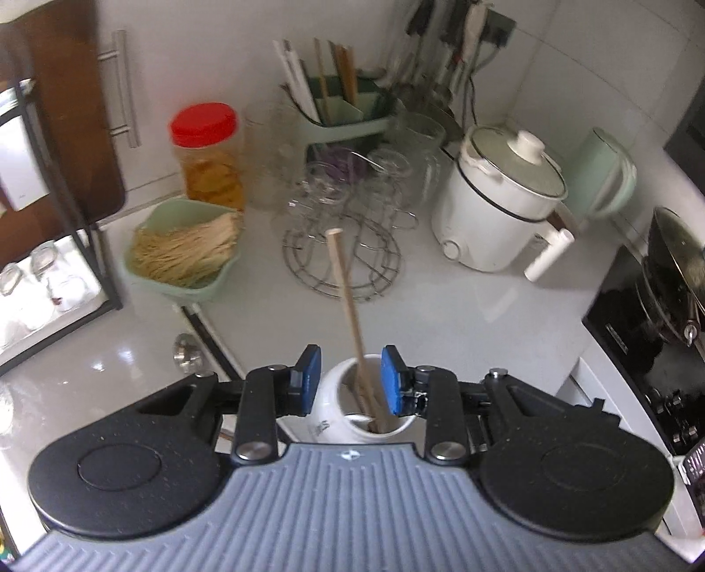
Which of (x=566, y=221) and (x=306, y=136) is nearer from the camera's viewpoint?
(x=306, y=136)

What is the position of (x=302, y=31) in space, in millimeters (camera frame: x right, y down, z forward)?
(-73, -367, 391)

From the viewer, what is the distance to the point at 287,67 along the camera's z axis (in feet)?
1.131

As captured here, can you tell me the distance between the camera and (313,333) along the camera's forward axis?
1.313 ft

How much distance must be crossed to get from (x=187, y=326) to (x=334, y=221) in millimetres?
270

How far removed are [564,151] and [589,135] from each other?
0.312m

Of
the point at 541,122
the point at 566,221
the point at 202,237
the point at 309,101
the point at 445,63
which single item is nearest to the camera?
the point at 202,237

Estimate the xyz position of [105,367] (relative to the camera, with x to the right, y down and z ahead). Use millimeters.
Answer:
(-300, 110, 309)

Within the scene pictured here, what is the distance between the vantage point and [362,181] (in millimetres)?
410

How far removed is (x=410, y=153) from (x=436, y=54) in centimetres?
21.2

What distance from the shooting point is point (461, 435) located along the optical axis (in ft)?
0.209

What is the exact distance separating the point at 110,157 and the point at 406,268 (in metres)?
0.439

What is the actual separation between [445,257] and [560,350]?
253 mm

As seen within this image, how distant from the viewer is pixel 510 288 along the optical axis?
51.1 centimetres

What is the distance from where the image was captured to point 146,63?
0.289 metres

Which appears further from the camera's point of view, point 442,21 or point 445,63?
point 445,63

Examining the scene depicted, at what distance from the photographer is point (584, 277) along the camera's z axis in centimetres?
58.3

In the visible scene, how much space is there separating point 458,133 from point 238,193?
42.4cm

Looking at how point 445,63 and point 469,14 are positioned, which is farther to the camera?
point 445,63

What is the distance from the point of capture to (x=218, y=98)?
40.1cm

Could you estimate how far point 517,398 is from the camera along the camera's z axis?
3.31 inches

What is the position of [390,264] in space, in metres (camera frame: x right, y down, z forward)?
(0.057, -0.019, 0.489)

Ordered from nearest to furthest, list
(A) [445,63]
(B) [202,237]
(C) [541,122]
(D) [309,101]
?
(B) [202,237], (D) [309,101], (A) [445,63], (C) [541,122]
